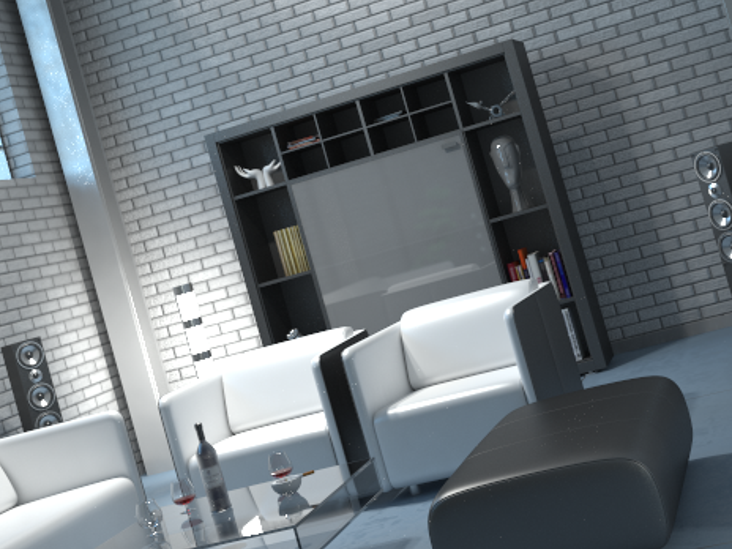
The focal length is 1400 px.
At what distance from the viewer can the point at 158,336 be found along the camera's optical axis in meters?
9.17

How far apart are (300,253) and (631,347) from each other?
6.69 feet

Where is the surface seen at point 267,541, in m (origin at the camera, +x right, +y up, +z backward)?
(-0.34, -0.91, -4.83)

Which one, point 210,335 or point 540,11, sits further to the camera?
point 210,335

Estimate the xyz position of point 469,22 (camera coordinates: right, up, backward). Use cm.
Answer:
(63, 152, -839)

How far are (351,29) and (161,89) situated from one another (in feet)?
4.36

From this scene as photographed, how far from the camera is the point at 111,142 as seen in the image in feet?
29.9

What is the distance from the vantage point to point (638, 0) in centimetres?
810

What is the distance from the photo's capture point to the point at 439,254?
26.2 ft

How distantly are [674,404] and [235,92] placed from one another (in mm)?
4821

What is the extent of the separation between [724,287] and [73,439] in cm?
396

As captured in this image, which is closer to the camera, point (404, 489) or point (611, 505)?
point (611, 505)

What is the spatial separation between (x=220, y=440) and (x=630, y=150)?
3.20 m

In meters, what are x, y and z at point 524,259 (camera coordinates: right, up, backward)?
(0.90, 0.09, -7.91)

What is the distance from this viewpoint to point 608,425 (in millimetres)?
4239

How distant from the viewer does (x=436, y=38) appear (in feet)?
27.7

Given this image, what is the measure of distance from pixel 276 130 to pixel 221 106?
79 cm

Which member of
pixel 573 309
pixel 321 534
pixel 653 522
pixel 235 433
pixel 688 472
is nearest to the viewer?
pixel 653 522

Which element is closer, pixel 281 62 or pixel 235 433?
pixel 235 433

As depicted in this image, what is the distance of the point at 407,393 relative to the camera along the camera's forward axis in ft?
20.6

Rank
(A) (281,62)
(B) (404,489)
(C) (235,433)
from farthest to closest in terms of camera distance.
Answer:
1. (A) (281,62)
2. (C) (235,433)
3. (B) (404,489)

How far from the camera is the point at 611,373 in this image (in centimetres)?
768

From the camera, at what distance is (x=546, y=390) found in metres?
5.69
